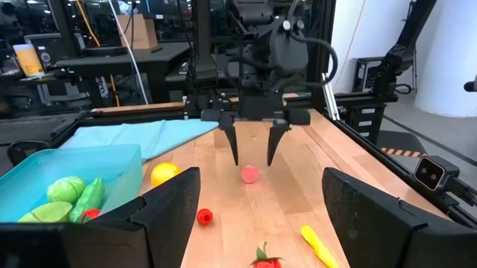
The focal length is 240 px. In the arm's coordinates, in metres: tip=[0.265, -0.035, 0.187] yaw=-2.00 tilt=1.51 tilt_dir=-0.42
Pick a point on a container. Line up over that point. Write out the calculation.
Container: pixel (109, 162)
Going straight down, the gripper lands: below the image
Gap right in the image ≈ -0.263 m
Gap up in the image ≈ 0.299 m
Image right, in the arm's axes = (cos(yaw), sin(yaw)) = (cos(-2.00), sin(-2.00)) = (-0.416, -0.909)
Image up, in the arm's axes = (-sin(yaw), cos(yaw)) = (0.909, -0.416)
Move = gap right × image right + gap up × image up = -0.263 × (-0.416, -0.909) + 0.299 × (0.909, -0.416) = (0.381, 0.115) m
Goal = tip + move = (0.265, -0.035) + (0.381, 0.115) = (0.646, 0.080) m
Length of the move = √(0.381² + 0.115²) = 0.398 m
Lined up to begin with (within 0.02 m)? 0.398 ≥ 0.02, so no
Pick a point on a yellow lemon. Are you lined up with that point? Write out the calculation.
Yellow lemon: pixel (166, 170)
Going straight down, the gripper lands: below the image
Gap right in the image ≈ -0.143 m
Gap up in the image ≈ 0.257 m
Image right, in the arm's axes = (cos(yaw), sin(yaw)) = (cos(-2.00), sin(-2.00)) = (-0.416, -0.909)
Image up, in the arm's axes = (-sin(yaw), cos(yaw)) = (0.909, -0.416)
Move = gap right × image right + gap up × image up = -0.143 × (-0.416, -0.909) + 0.257 × (0.909, -0.416) = (0.293, 0.023) m
Goal = tip + move = (0.265, -0.035) + (0.293, 0.023) = (0.558, -0.012) m
Length of the move = √(0.293² + 0.023²) = 0.294 m
Lined up (within 0.02 m)? 0.294 ≥ 0.02, so no
